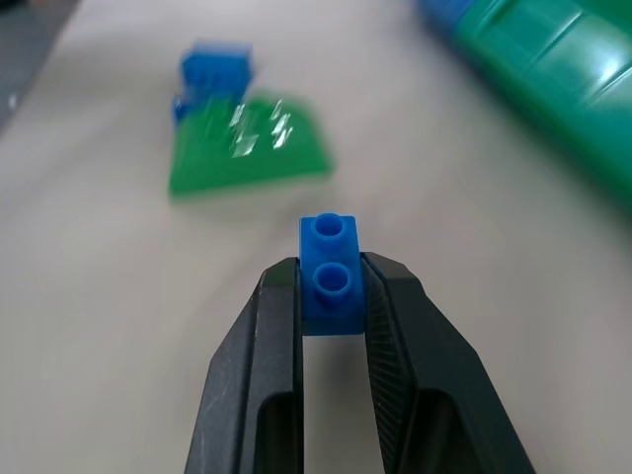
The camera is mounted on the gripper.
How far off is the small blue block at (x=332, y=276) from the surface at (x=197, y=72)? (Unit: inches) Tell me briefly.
Looks like 5.4 inches.

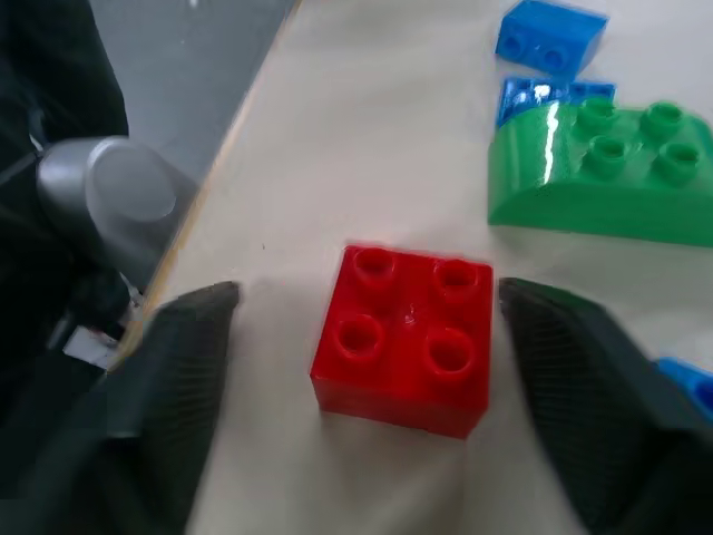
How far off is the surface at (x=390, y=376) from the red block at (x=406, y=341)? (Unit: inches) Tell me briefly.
Looks like 0.3 inches.

